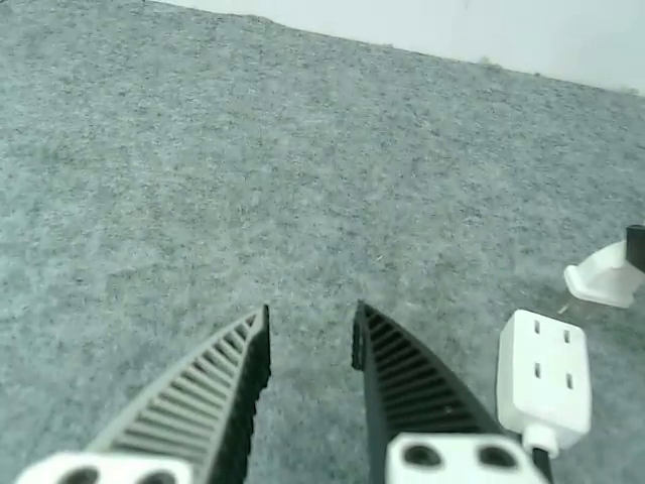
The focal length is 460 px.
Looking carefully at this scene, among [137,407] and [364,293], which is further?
[364,293]

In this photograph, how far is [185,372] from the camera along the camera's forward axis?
0.097 meters

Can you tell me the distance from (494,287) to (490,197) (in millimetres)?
42

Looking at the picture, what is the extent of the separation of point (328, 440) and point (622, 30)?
29.1 cm

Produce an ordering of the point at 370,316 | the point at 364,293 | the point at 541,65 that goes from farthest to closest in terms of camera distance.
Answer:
the point at 541,65 → the point at 364,293 → the point at 370,316

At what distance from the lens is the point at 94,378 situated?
14.4cm

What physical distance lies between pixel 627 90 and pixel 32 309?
30.0 centimetres

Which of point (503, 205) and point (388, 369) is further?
point (503, 205)

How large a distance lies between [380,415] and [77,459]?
0.052 m

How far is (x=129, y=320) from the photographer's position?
0.154 metres

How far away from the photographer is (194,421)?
0.084 m

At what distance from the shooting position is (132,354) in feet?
0.490

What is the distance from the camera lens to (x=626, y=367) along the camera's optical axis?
6.86 inches

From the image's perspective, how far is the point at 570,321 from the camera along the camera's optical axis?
181 millimetres

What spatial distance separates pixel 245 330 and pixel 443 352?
0.284 ft

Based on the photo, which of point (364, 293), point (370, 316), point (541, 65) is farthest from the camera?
point (541, 65)

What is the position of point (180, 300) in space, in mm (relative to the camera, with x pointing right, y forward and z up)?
(-46, 160, -22)

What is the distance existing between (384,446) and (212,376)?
0.122 ft

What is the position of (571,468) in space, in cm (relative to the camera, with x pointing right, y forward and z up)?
(8.7, 15.4, -7.7)

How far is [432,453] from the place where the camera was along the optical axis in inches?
2.92

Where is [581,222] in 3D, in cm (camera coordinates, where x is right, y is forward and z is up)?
(11.8, 20.3, 0.7)

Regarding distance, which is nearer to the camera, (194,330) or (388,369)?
(388,369)

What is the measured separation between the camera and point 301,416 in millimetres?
149
